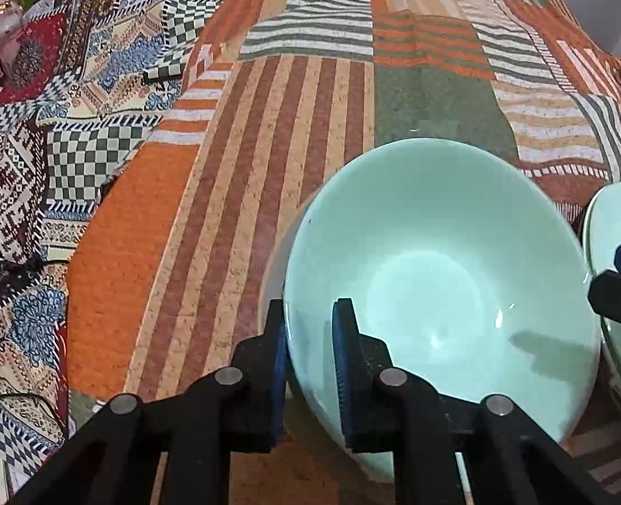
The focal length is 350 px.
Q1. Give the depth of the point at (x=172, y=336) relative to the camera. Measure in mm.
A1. 171 millimetres

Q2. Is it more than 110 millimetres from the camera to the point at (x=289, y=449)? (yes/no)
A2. yes

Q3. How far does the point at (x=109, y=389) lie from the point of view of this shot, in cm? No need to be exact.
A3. 15 centimetres

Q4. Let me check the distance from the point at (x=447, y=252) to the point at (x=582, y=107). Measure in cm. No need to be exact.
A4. 23 centimetres

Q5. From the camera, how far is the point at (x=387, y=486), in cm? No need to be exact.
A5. 13 centimetres

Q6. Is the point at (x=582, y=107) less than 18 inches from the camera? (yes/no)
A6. yes

